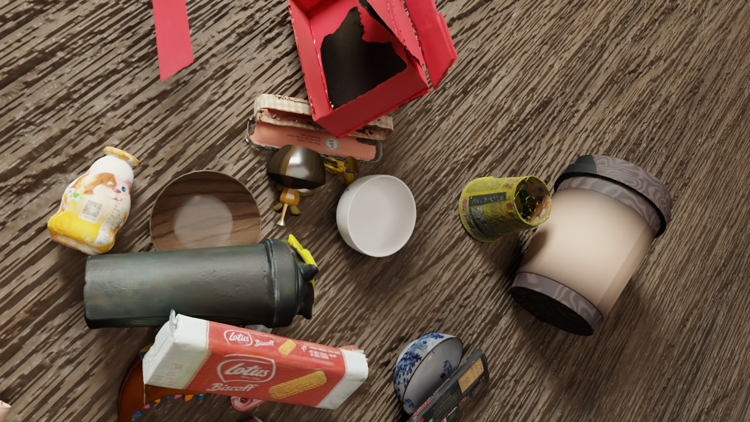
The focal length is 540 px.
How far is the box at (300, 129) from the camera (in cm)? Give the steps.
Edges: (250, 117), (386, 139)
Physical size across the line of sight ≈ 17.4 cm
Size in the image = √((386 − 250)² + (139 − 117)²) = 138 px
Depth = focal length × physical size / size in the image = 540 × 17.4 / 138 = 68.1 cm
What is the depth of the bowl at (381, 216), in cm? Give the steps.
Edges: (376, 175), (376, 257)
Physical size across the line of sight ≈ 10.6 cm
Size in the image = 257 − 175 = 82 px
Depth = focal length × physical size / size in the image = 540 × 10.6 / 82 = 69.8 cm
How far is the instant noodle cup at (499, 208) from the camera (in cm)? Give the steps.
Edges: (458, 209), (551, 208)
Physical size across the line of sight ≈ 13.2 cm
Size in the image = √((551 − 458)² + (209 − 208)²) = 93 px
Depth = focal length × physical size / size in the image = 540 × 13.2 / 93 = 76.6 cm
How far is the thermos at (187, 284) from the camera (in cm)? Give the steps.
Edges: (83, 287), (311, 284)
Physical size across the line of sight ≈ 23.3 cm
Size in the image = √((311 − 83)² + (287 − 284)²) = 228 px
Depth = focal length × physical size / size in the image = 540 × 23.3 / 228 = 55.2 cm
